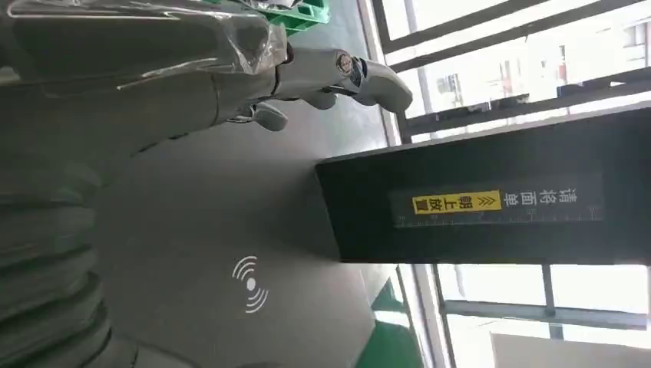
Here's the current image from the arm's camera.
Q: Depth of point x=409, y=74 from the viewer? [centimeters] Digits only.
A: 189.9
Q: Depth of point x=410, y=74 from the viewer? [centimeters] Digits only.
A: 189.7
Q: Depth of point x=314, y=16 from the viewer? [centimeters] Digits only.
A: 31.6
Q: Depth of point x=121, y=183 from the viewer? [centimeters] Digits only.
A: 21.5
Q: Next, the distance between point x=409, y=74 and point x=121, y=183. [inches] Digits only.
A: 74.7
